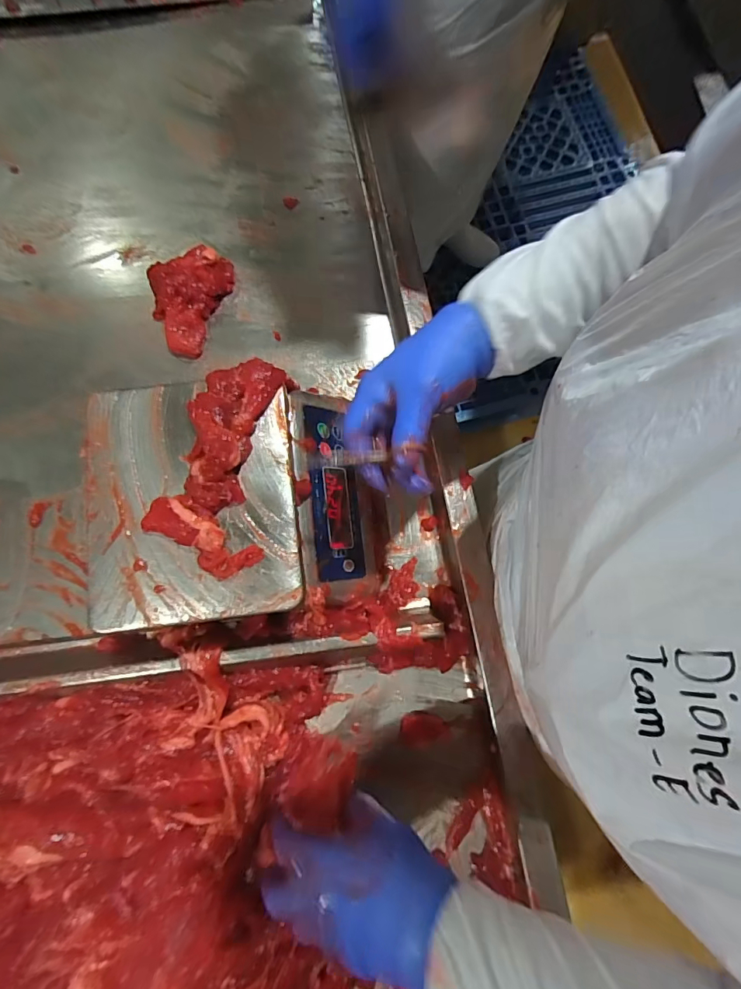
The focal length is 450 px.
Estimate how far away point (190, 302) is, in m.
0.544
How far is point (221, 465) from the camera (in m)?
0.392
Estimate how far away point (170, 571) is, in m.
0.407
